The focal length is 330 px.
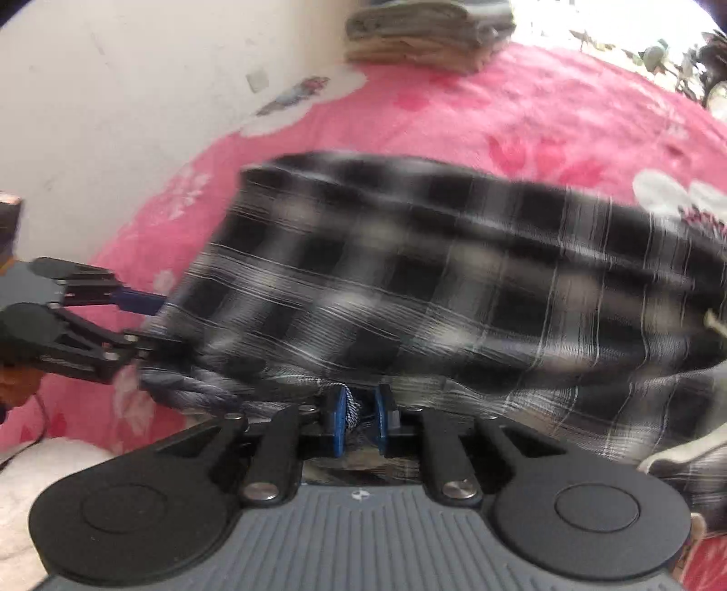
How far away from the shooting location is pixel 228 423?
81mm

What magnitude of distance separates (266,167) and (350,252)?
0.11 metres

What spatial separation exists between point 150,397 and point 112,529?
211mm

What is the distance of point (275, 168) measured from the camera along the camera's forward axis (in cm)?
24.9

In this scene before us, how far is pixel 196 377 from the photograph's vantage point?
0.660ft

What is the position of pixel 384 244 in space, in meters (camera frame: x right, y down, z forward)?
(0.015, -0.043, 0.219)

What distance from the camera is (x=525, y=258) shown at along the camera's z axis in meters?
0.19

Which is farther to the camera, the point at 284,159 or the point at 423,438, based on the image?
the point at 284,159

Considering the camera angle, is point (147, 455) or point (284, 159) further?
point (284, 159)

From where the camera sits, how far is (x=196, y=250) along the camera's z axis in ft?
0.93

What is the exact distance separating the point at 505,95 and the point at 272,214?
327mm

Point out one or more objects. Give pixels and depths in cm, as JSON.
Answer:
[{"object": "wall", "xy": [113, 113], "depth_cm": 69.2}, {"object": "black-and-white plaid garment", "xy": [454, 282], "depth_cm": 19.7}]

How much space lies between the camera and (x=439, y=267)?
0.20 m

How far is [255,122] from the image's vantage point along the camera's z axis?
0.41 metres

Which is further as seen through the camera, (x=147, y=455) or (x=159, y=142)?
(x=159, y=142)

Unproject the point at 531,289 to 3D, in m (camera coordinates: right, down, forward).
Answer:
(0.103, -0.012, 0.186)

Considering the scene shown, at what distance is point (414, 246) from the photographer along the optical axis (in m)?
0.22
